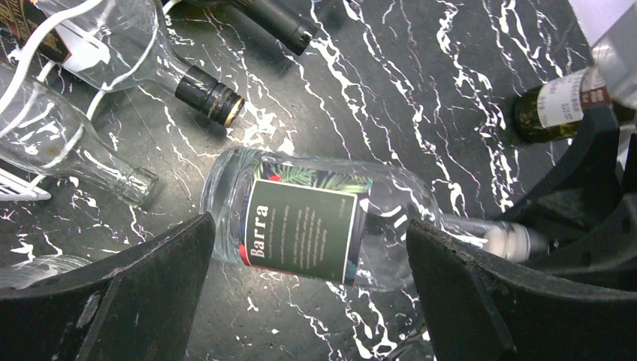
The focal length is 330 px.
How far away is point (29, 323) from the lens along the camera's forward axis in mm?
54

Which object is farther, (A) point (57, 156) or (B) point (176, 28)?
(B) point (176, 28)

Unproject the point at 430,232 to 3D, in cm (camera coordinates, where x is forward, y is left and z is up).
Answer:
(12.3, -4.4, -1.8)

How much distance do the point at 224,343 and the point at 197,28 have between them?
292 mm

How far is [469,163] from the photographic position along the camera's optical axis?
395 mm

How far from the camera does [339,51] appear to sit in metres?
0.35

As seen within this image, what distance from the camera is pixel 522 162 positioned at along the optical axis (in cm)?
42.3

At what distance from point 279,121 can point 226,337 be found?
209 mm

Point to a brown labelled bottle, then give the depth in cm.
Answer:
[559, 113], 36.3 cm

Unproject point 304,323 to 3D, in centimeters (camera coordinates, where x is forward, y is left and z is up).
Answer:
(31.8, 0.8, -13.6)

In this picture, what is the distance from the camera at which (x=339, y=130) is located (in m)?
0.34

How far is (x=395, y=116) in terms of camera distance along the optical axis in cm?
36.5

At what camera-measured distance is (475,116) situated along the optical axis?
402 mm

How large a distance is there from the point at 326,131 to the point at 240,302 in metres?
0.19

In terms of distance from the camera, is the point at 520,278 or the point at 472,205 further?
the point at 472,205

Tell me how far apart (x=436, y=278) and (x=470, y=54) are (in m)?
0.39

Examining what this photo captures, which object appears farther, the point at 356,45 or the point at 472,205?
the point at 472,205

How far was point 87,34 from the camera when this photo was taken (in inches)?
8.24
